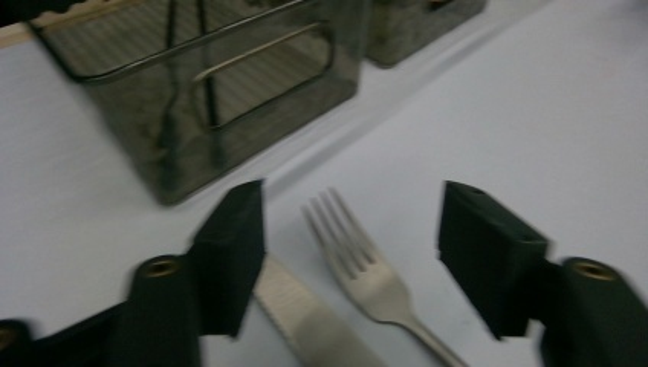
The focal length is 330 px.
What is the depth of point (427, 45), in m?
0.269
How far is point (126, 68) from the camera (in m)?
0.119
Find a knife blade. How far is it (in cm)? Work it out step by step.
Location: (306, 314)
Edge pixels: (289, 346), (328, 307)
Size in pixels = √((328 - 289)² + (346 - 307)²) = 55 px
Real size ≈ 2.2 cm
Distance from the camera = focal length × real size / size in pixels = 330 × 2.2 / 55 = 13.2 cm
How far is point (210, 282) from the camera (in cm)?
6.8
